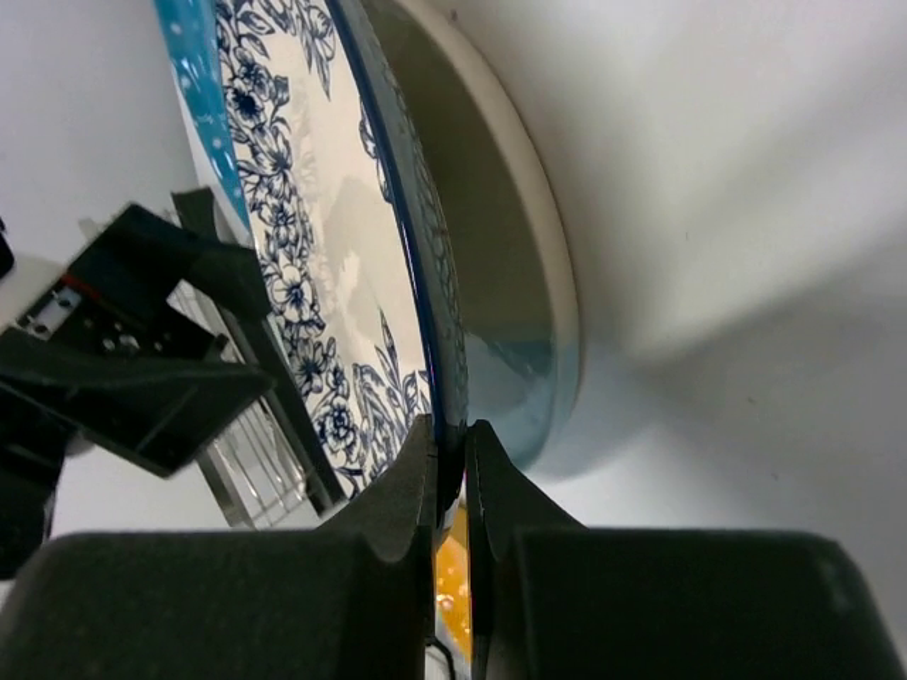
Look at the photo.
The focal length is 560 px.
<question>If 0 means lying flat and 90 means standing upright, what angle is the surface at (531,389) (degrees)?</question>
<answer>2 deg</answer>
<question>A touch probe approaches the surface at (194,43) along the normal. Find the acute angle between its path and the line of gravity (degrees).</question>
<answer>12 deg</answer>
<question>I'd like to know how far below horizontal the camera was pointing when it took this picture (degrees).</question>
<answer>23 deg</answer>
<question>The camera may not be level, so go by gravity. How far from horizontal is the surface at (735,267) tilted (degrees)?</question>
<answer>0 deg</answer>
